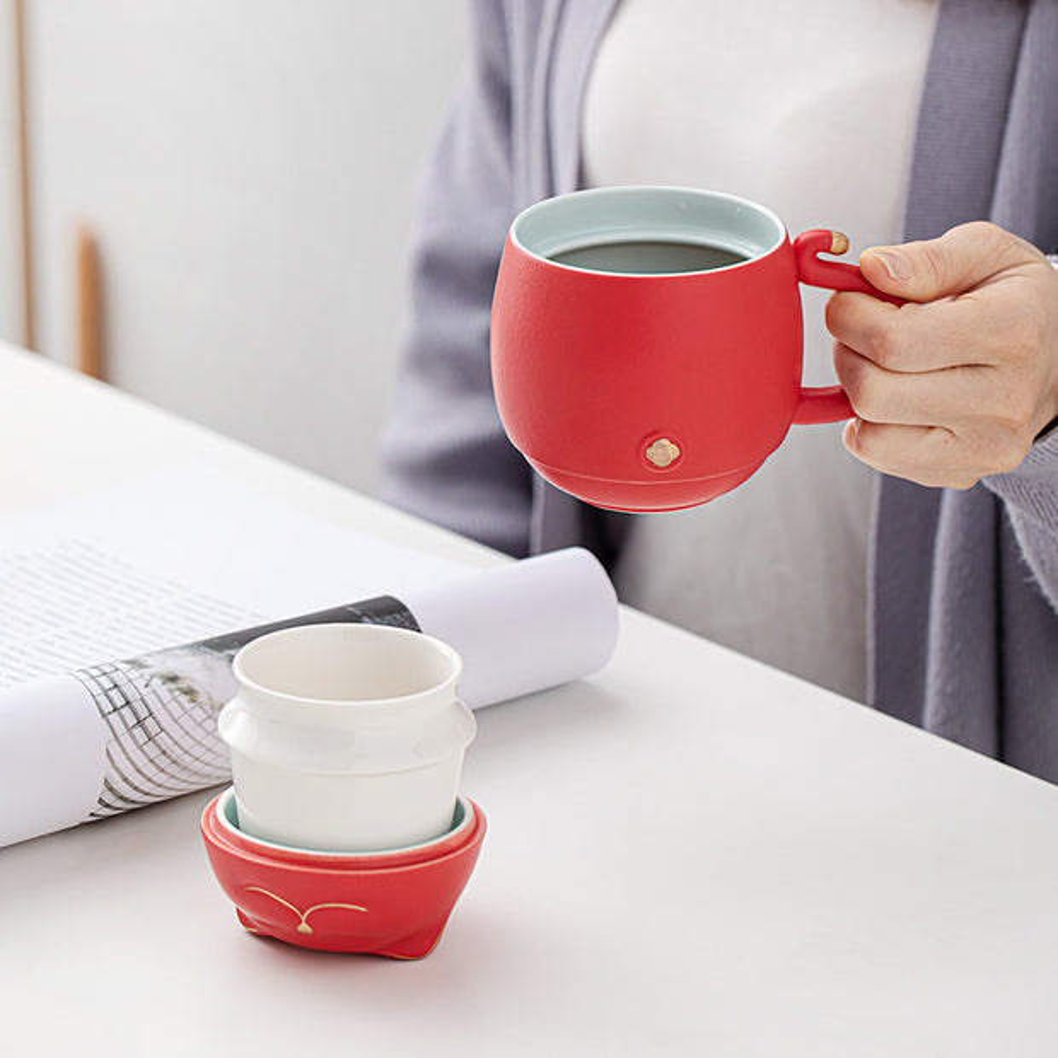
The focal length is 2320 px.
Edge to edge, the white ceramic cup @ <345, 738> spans 7.5 cm.
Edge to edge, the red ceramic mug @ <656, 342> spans 12.3 cm.
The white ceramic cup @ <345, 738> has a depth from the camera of 67.7 cm.
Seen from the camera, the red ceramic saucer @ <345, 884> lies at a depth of 68.6 cm.
